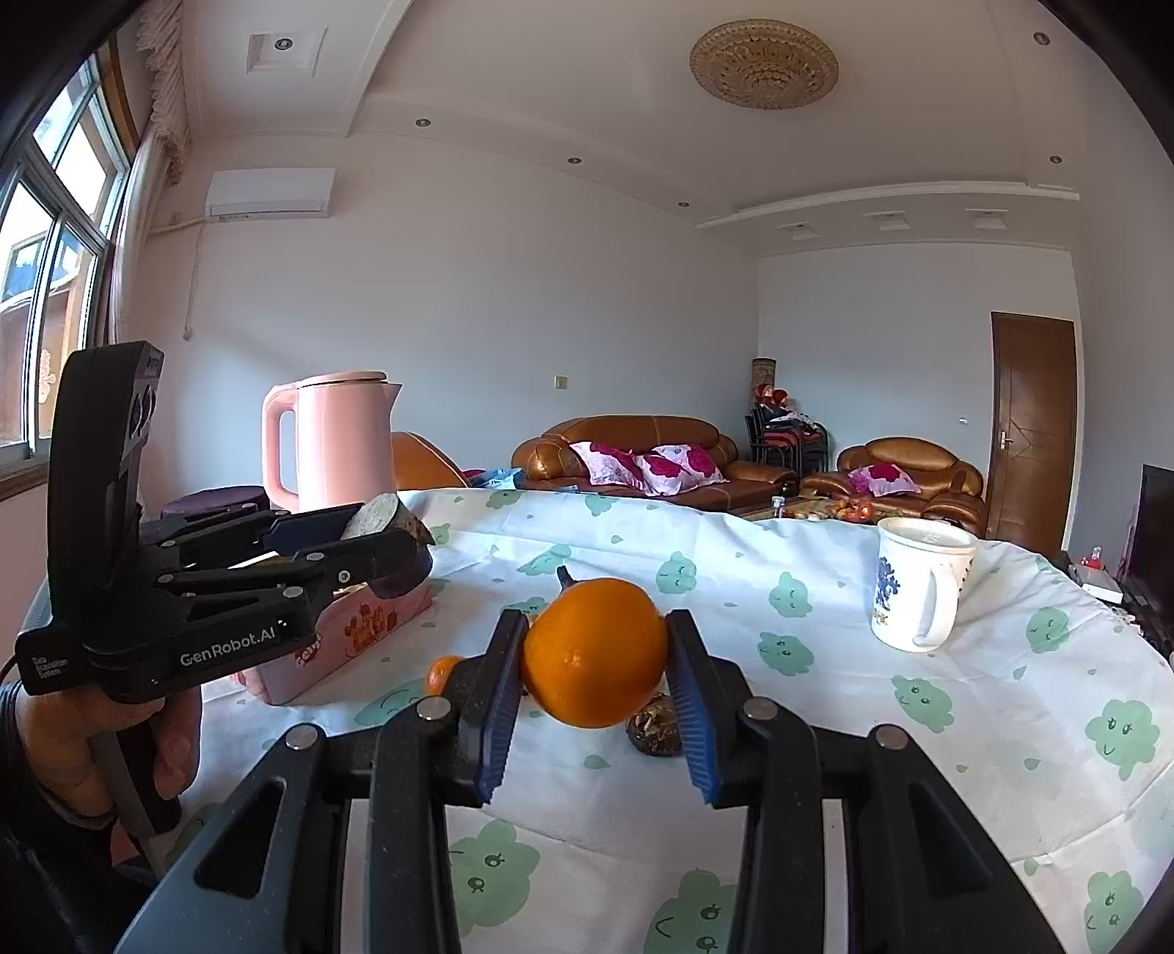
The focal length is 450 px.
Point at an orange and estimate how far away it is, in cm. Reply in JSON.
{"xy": [595, 652], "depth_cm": 9.6}
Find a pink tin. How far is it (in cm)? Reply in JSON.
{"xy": [353, 632], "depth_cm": 29.5}
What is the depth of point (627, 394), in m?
3.548
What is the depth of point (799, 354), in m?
4.183
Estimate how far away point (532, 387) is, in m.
3.041
